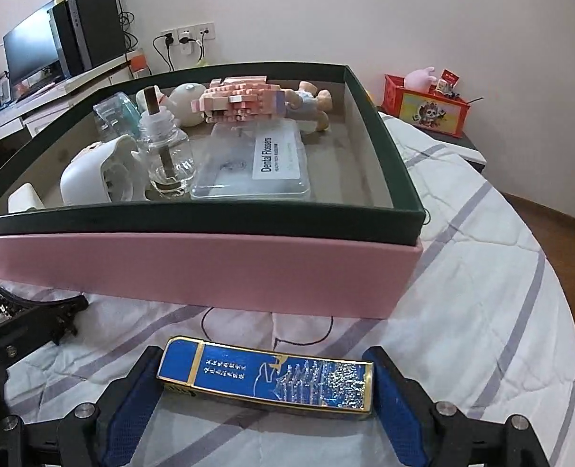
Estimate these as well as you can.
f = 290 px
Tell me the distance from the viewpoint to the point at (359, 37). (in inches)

about 39.4 inches

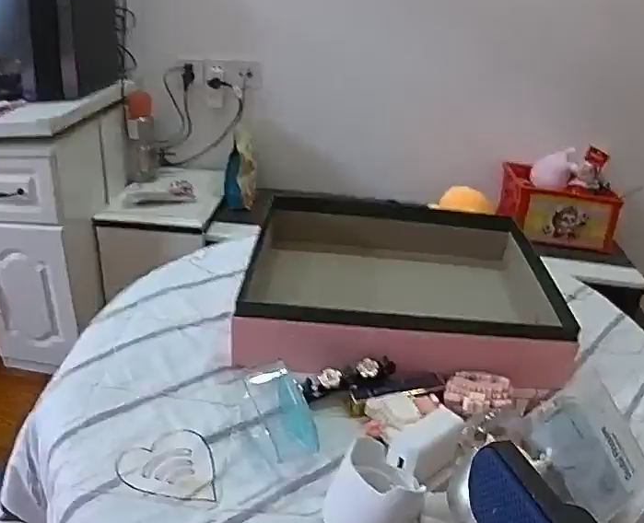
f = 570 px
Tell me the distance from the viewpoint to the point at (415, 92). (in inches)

about 61.1 inches

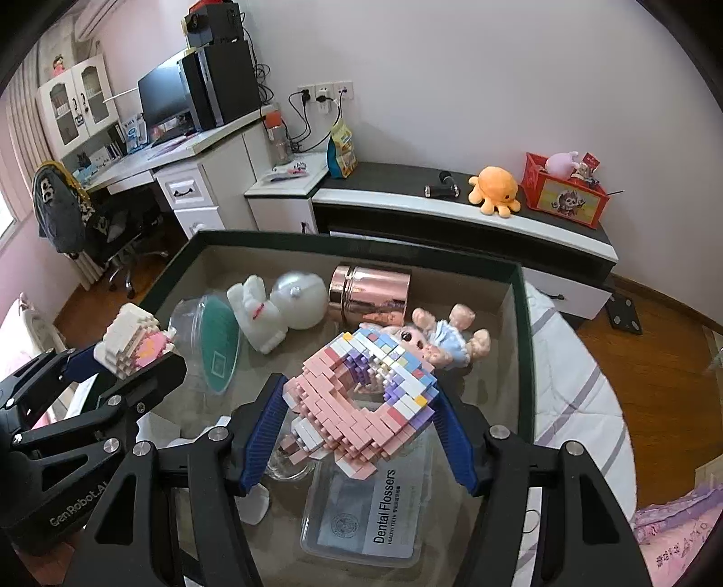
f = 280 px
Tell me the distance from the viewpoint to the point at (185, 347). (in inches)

about 5.9 inches

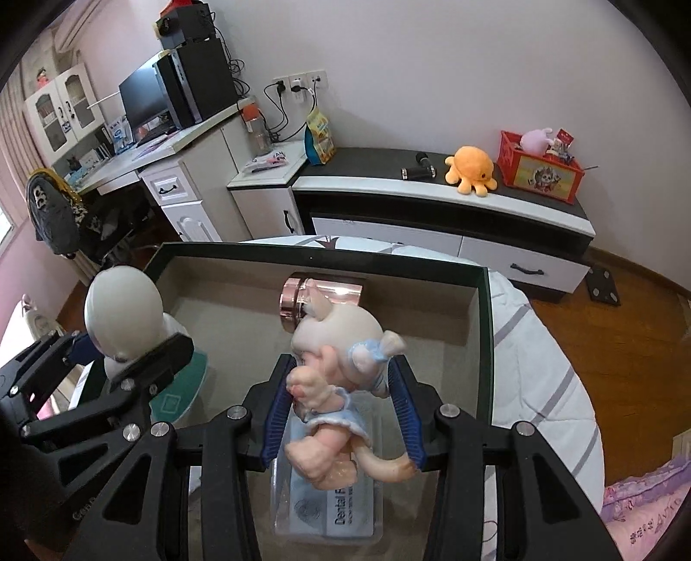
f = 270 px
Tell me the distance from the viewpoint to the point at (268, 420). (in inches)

about 2.9 inches

